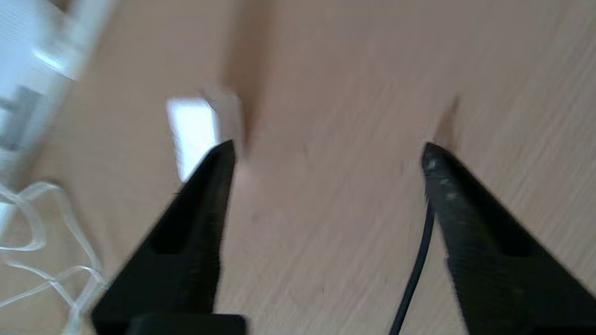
What distance separates the spot at pixel 337,31 from the camera in centimeters? Number only. -> 24.2
what is the distance from camera to the spot at pixel 344,301 minus the distance to the adapter near 194,127
Report lengths in centimeters. Number only. -> 5.0
How far back from the lens is the spot at pixel 45,241 in centimeters? Number only. -> 30.6
I need the actual distance from the adapter near 194,127 to the spot at pixel 369,129, not the on-screen one. Report lengths in centimeters. Number only. -> 11.8
